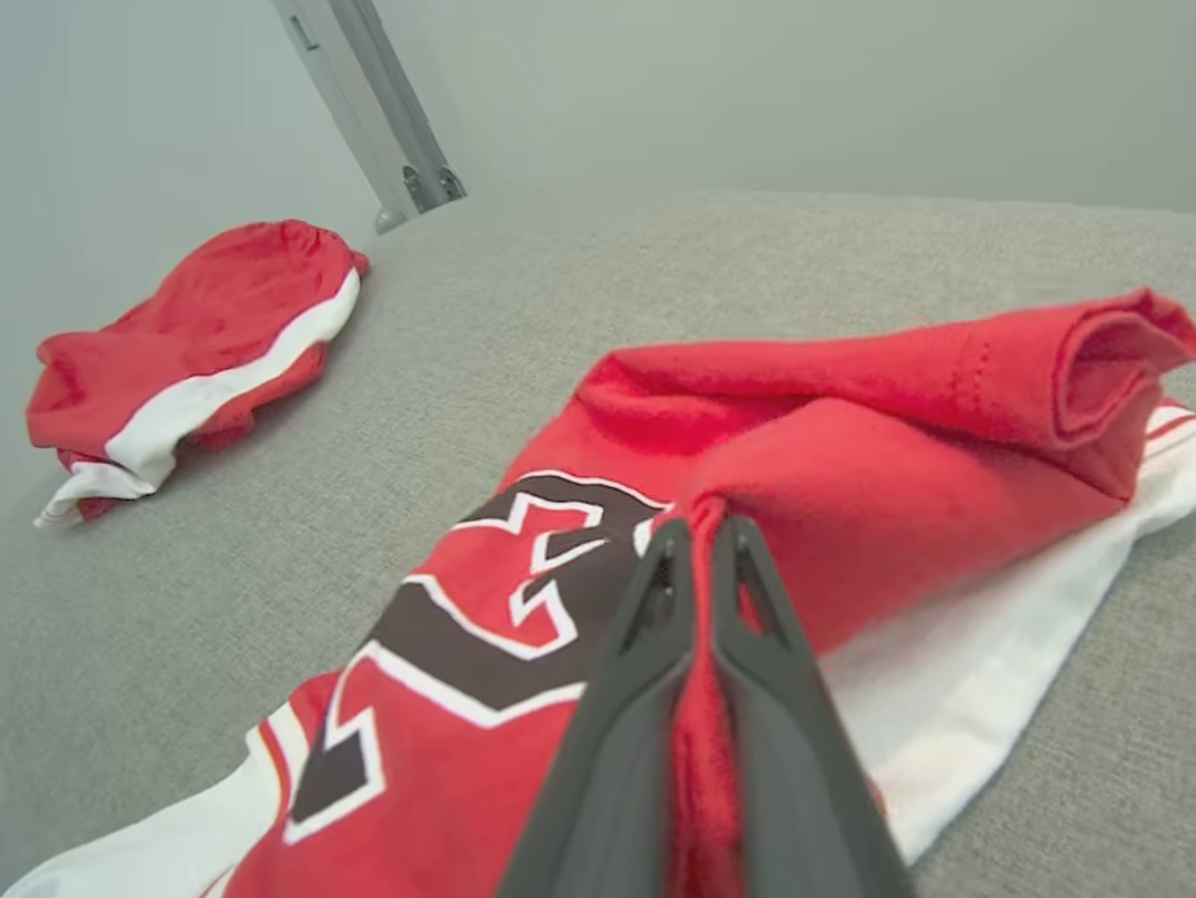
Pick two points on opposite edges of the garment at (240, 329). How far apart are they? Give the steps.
Actual size: about 19.0 cm
Opposite edges: (47, 447), (362, 255)
Size in the image = sqrt((362 - 47)^2 + (447 - 255)^2) = 369 px
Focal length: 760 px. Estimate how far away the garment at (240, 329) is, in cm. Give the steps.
Depth = focal length * actual size / size in the image = 760 * 19.0 / 369 = 39.1 cm
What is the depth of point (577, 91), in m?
0.811
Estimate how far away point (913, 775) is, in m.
0.166
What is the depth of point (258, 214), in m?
0.805
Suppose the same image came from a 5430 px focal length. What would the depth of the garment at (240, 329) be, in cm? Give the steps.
Depth = focal length * actual size / size in the image = 5430 * 19.0 / 369 = 279.6 cm
